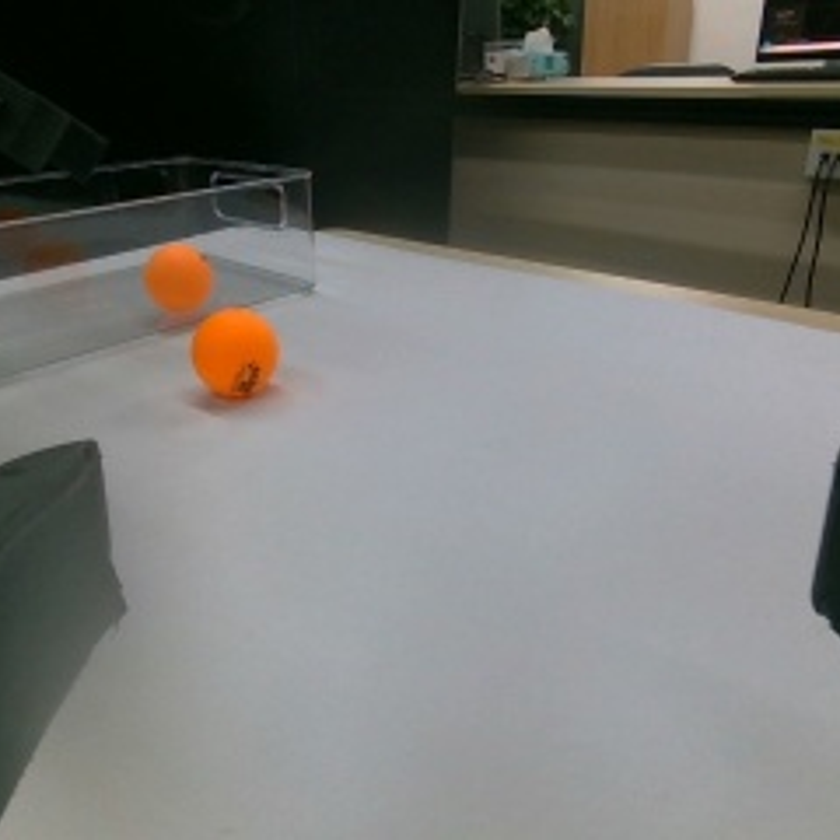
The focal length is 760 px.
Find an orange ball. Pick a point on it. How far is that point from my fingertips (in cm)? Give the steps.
Where the fingertips would meet: pixel (450, 463), depth ≈ 11.2 cm
Orange ball: pixel (236, 341), depth ≈ 33.7 cm
Ahead = object depth - fingertip depth = 33.7 - 11.2 = 22.5 cm
Right of the fingertips ≈ -7.7 cm
Down from the fingertips ≈ -4.1 cm
Straight-line distance = √(ahead² + right² + down²) = √(22.5² + (-7.7)² + (-4.1)²) = 24.1 cm
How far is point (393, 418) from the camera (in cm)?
33.0
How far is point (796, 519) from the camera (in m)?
0.25
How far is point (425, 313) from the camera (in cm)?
45.9
